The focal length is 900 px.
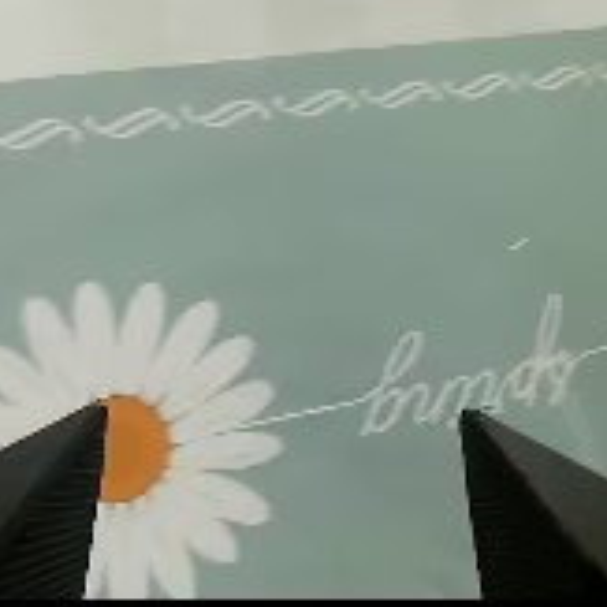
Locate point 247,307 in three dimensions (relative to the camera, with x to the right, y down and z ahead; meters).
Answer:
(-0.021, 0.001, 0.331)

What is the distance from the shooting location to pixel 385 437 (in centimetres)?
35.1

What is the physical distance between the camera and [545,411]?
14.80 inches

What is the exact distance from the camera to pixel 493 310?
1.199 ft

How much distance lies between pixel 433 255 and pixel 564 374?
7.9 cm

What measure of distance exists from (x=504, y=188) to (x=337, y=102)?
79 millimetres

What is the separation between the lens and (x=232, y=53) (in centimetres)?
32.6

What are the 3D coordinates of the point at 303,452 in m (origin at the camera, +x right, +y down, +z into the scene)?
(0.000, 0.057, 0.340)

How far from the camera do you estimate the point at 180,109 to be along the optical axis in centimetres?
32.1

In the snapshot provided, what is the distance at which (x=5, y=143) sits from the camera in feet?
0.993

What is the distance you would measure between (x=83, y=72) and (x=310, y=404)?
5.74 inches

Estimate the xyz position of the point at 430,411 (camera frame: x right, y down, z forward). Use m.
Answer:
(0.050, 0.043, 0.358)

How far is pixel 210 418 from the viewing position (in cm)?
32.8

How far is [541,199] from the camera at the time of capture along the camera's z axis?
0.370 meters

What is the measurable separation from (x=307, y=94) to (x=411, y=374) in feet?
0.379

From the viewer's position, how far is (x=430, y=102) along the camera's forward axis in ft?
1.155

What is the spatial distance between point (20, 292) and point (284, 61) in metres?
0.128

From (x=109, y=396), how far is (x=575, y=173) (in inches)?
8.28
